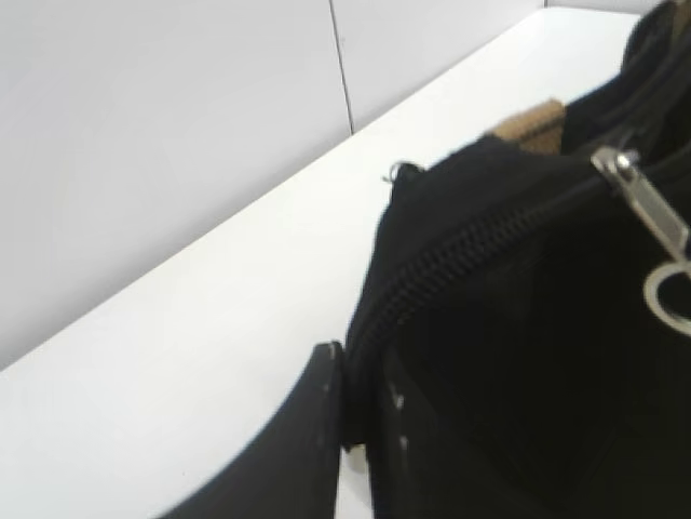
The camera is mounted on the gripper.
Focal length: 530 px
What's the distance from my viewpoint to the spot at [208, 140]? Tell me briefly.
Estimated at 47.6 centimeters.
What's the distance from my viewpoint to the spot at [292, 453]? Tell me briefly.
Estimated at 7.6 centimeters.
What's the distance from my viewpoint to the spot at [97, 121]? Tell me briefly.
Estimated at 40.3 centimeters.
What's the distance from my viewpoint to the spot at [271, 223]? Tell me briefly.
Estimated at 40.3 centimeters.
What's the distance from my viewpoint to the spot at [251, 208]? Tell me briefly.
Estimated at 41.9 centimeters.
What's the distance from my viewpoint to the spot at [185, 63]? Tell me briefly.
Estimated at 43.7 centimeters.
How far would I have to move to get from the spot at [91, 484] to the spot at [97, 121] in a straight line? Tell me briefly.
Approximately 26.0 centimeters.
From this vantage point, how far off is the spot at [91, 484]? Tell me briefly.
Around 26.7 centimeters.
